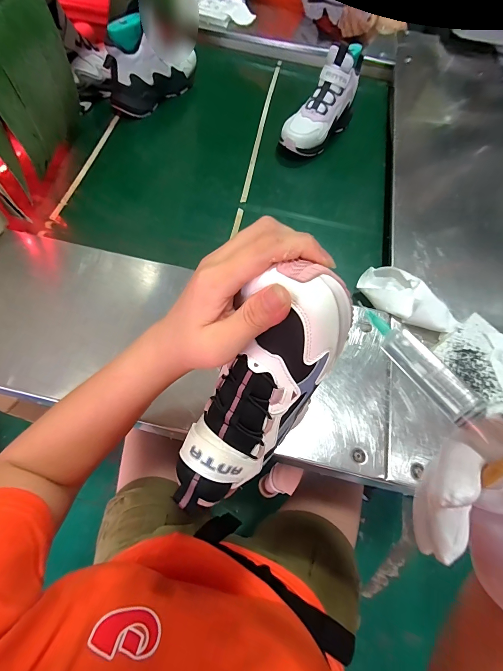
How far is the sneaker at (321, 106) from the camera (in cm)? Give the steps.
Opposite edges: (362, 45), (295, 155)
Physical size across the view ~ 26.8 cm
Apparent size = sqrt((362 - 295)**2 + (155 - 45)**2) = 129 px
Focal length ~ 310 px
Depth = focal length * physical size / apparent size = 310 * 26.8 / 129 = 64.4 cm
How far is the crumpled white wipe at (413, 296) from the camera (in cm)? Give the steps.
Opposite edges: (361, 275), (458, 323)
Physical size across the view ~ 16.6 cm
Apparent size = sqrt((458 - 361)**2 + (323 - 275)**2) = 108 px
Depth = focal length * physical size / apparent size = 310 * 16.6 / 108 = 47.6 cm
